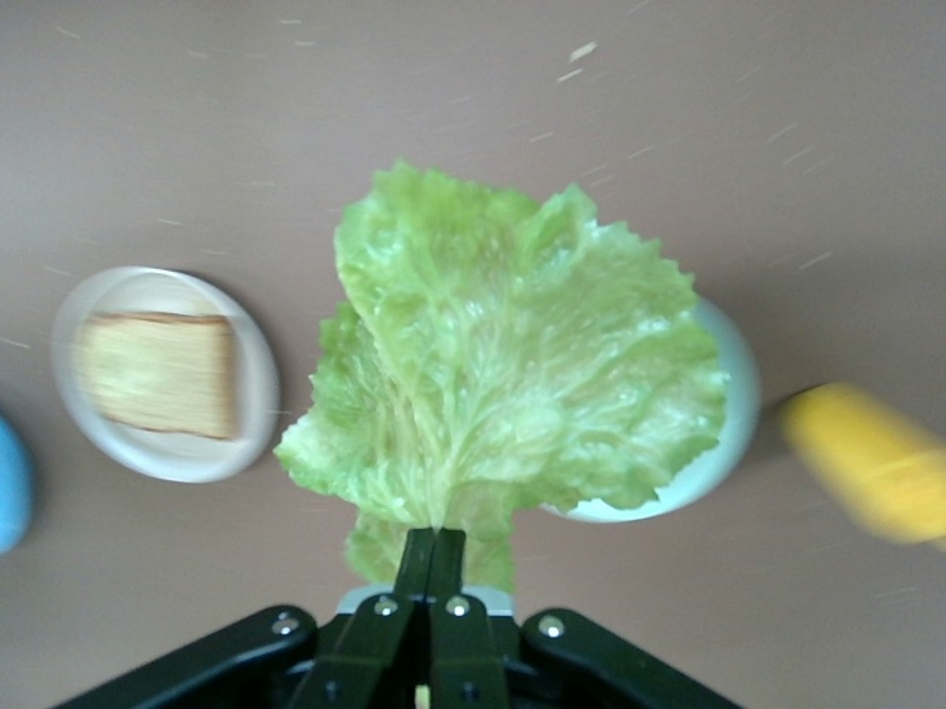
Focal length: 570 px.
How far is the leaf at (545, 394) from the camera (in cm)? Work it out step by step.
Actual span ≈ 12.4 cm
Edge pixels: (318, 361), (723, 420)
Span in the image = sqrt((723 - 318)^2 + (420 - 361)^2) = 409 px
Distance from the camera = focal length * actual span / span in the image = 570 * 12.4 / 409 = 17.3 cm
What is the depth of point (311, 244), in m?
0.48
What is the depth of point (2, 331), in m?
0.55
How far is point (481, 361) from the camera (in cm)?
16.5
